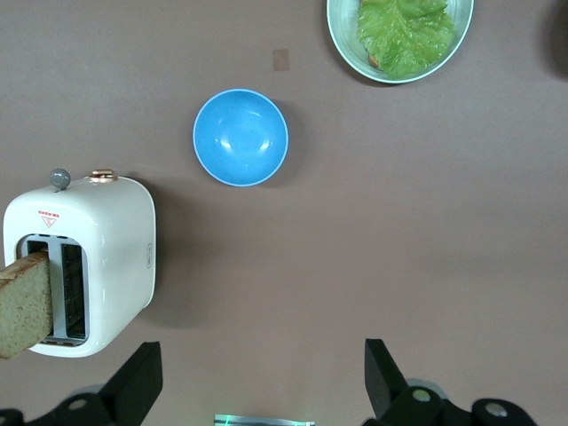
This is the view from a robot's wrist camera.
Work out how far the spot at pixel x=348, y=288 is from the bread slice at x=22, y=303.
45.5 cm
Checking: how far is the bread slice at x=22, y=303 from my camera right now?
39.7 cm
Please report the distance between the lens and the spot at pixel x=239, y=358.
62.6 cm
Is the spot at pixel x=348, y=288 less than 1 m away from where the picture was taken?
Yes
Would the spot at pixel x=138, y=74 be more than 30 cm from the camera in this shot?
Yes
